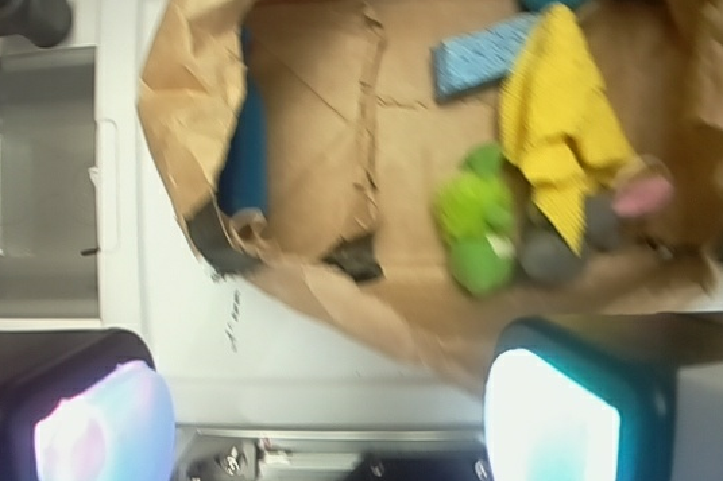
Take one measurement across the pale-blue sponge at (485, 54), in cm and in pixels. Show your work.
Real span ≈ 2.8 cm
Edge pixels: (477, 32), (495, 81)
Apparent span = sqrt((495 - 477)^2 + (81 - 32)^2) = 52 px
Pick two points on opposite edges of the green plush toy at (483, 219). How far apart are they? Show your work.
Real span ≈ 3.6 cm
Edge pixels: (440, 229), (512, 213)
Apparent span = sqrt((512 - 440)^2 + (229 - 213)^2) = 74 px
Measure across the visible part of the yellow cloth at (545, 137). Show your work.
Real span ≈ 5.5 cm
Edge pixels: (506, 154), (612, 110)
Apparent span = sqrt((612 - 506)^2 + (154 - 110)^2) = 115 px
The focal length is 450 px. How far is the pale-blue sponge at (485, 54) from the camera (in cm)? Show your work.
Depth = focal length * real span / apparent span = 450 * 2.8 / 52 = 24.2 cm
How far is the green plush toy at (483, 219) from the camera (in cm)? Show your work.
Depth = focal length * real span / apparent span = 450 * 3.6 / 74 = 21.9 cm
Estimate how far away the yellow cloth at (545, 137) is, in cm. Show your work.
Depth = focal length * real span / apparent span = 450 * 5.5 / 115 = 21.5 cm
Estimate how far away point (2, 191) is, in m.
0.357
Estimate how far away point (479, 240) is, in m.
0.223
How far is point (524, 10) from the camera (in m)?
0.258
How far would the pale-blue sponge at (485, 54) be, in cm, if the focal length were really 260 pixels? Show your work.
Depth = focal length * real span / apparent span = 260 * 2.8 / 52 = 14.0 cm
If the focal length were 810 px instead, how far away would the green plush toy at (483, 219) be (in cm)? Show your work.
Depth = focal length * real span / apparent span = 810 * 3.6 / 74 = 39.4 cm
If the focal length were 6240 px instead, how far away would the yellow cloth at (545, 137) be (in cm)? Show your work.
Depth = focal length * real span / apparent span = 6240 * 5.5 / 115 = 298.4 cm
